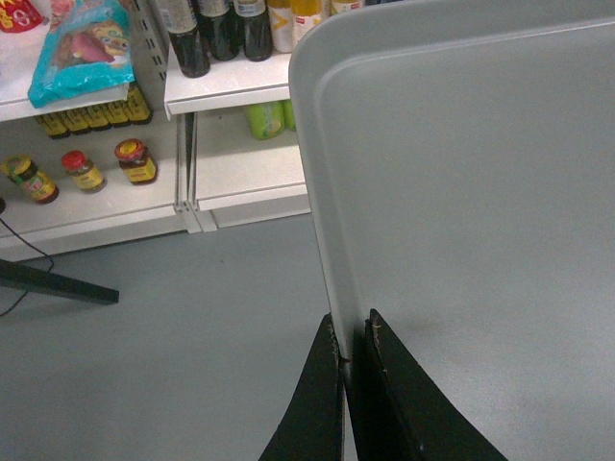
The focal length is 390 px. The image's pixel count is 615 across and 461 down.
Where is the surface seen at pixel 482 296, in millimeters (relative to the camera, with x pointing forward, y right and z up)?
(106, 46, -15)

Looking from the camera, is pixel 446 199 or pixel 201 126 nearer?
pixel 446 199

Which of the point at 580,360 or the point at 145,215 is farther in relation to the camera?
the point at 145,215

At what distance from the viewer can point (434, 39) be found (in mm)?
155

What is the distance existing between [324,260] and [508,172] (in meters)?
0.072

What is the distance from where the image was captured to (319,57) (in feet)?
0.485

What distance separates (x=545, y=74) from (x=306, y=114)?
0.308 feet

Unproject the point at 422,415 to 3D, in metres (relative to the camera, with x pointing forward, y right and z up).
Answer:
(0.065, 0.018, -0.030)

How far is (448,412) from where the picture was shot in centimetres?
6.6

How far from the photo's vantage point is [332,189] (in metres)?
0.125

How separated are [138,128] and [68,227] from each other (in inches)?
14.55

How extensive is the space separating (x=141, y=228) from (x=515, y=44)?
1.104m

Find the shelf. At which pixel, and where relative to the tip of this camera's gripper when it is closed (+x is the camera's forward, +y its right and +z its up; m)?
[226,86], offset (0.738, -0.199, 0.356)

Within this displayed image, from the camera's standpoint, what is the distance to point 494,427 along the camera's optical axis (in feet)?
0.295

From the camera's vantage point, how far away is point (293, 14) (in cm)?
78.4

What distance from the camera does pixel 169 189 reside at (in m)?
1.032

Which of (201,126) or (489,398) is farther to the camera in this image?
(201,126)

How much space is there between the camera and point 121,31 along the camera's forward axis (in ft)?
2.703
